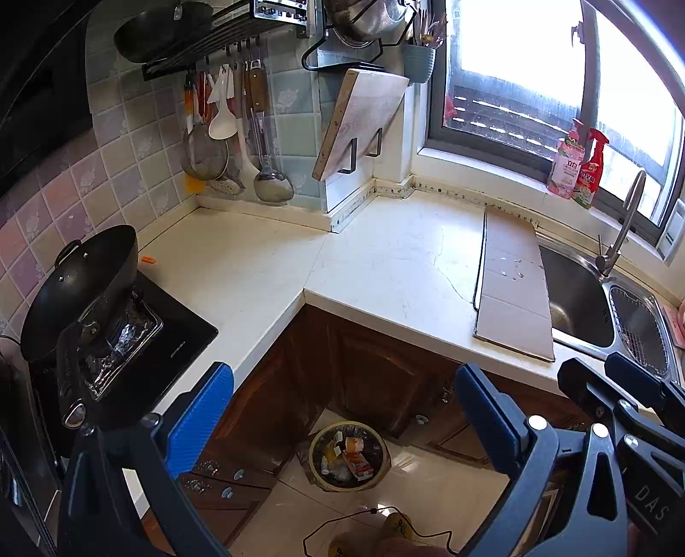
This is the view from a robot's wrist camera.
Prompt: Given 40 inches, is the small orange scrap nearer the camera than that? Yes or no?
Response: yes

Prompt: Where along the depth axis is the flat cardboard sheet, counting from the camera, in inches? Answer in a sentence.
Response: In this image, the depth of the flat cardboard sheet is roughly 17.5 inches.

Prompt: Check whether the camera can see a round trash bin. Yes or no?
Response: yes

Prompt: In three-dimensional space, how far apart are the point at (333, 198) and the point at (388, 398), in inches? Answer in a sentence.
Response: A straight line from the point at (333, 198) to the point at (388, 398) would be 20.5 inches long.

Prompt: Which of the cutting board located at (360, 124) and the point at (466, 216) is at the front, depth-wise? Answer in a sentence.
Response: In this photo, of the cutting board located at (360, 124) and the point at (466, 216), the one closer to the camera is the cutting board located at (360, 124).

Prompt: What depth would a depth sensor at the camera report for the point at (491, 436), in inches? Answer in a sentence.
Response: As far as I can tell, the point at (491, 436) is 2.8 inches from the camera.

